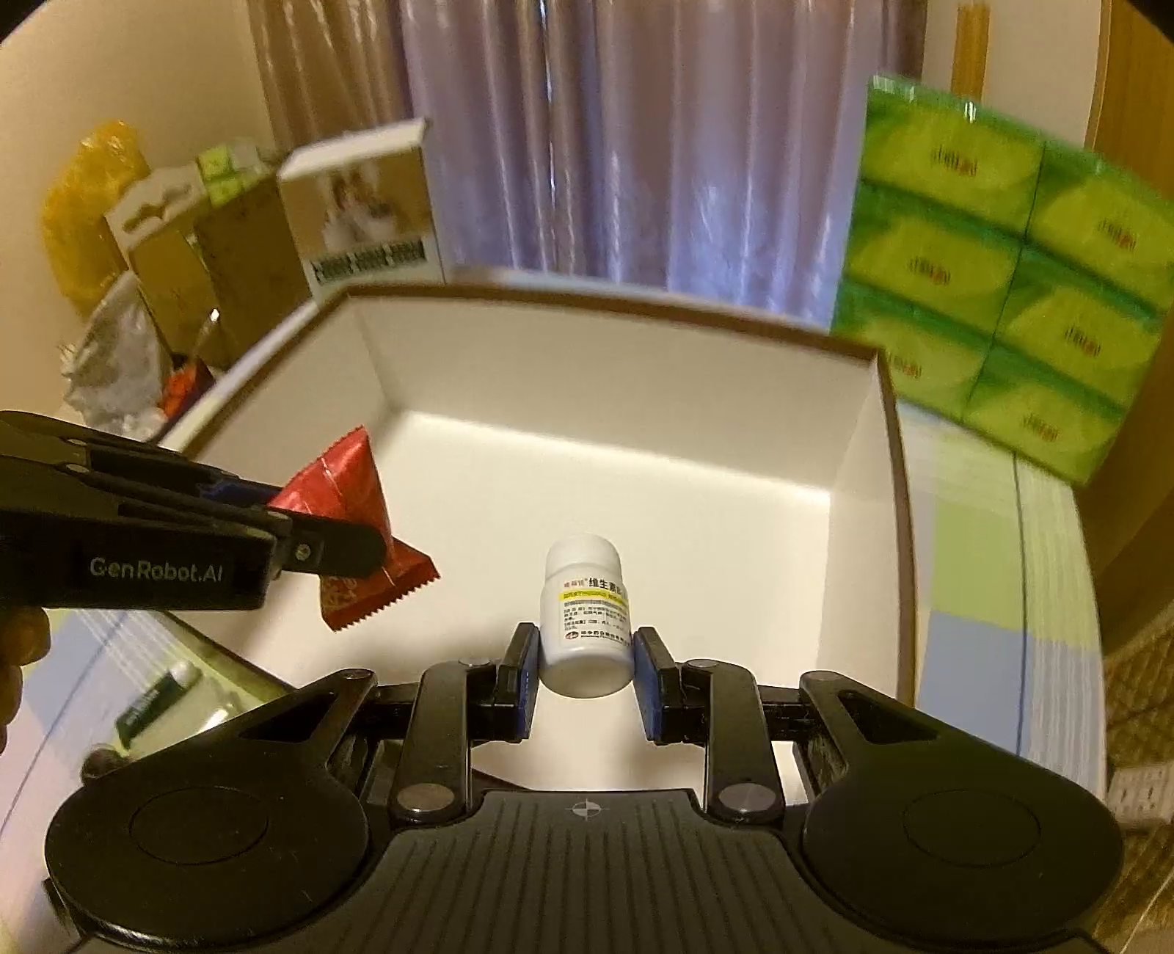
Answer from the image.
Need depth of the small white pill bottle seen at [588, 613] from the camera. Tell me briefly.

Close to 12.7cm.

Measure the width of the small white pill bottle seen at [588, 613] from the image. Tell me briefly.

Roughly 2.2cm.

